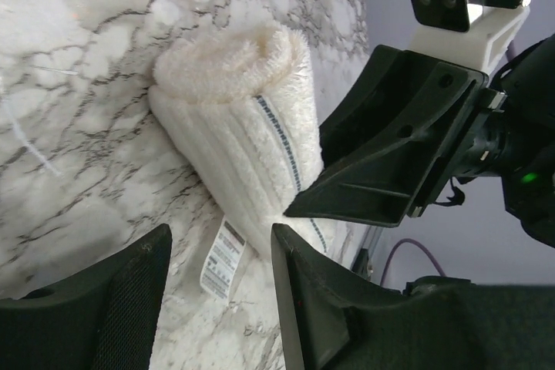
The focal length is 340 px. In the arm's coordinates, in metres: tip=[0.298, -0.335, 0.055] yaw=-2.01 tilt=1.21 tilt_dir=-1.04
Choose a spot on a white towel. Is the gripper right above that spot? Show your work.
White towel: pixel (232, 100)
Going straight down, the gripper lands at: (153, 225)
Offset right in the image ≈ 0.000 m
Offset up in the image ≈ 0.057 m
Image right, in the arm's axes = (cos(yaw), sin(yaw)) = (cos(-2.01), sin(-2.01)) = (-0.425, -0.905)
Image up, in the arm's axes = (-sin(yaw), cos(yaw)) = (0.905, -0.425)
Move = offset right * image right + offset up * image up = 0.000 * (-0.425, -0.905) + 0.057 * (0.905, -0.425) = (0.052, -0.024) m
Goal = tip + move = (0.298, -0.335) + (0.052, -0.024) = (0.350, -0.359) m
Distance to move = sqrt(0.052^2 + (-0.024)^2) = 0.057 m
Lined up (within 0.02 m)? 0.057 >= 0.02, so no
